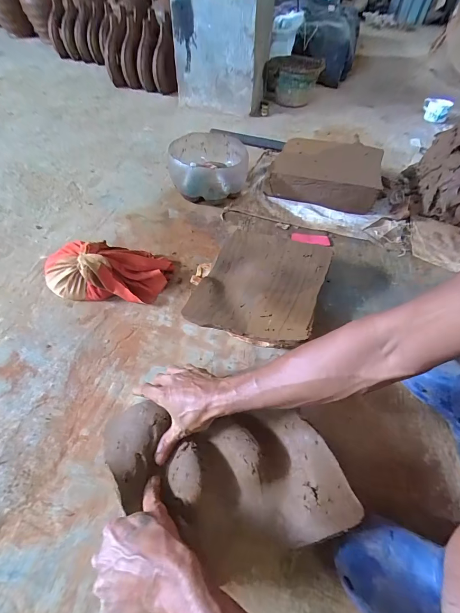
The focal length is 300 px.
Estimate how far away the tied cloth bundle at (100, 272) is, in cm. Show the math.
Edges: (43, 268), (172, 273)
Physical size ≈ 30.0 cm
Size in the image = sqrt((172 - 43)^2 + (273 - 268)^2) = 129 px
Depth = focal length * physical size / size in the image = 300 * 30.0 / 129 = 69.8 cm
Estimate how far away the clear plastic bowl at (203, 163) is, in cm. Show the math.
Edges: (168, 167), (248, 167)
Physical size ≈ 26.5 cm
Size in the image = 248 - 168 = 80 px
Depth = focal length * physical size / size in the image = 300 * 26.5 / 80 = 99.4 cm
